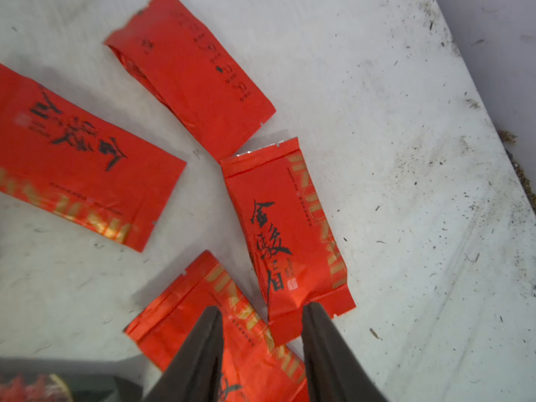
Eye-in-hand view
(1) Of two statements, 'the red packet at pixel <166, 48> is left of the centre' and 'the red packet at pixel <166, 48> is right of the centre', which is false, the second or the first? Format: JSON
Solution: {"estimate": "the second"}
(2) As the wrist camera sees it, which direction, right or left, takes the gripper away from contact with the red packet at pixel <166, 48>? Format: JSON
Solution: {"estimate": "right"}
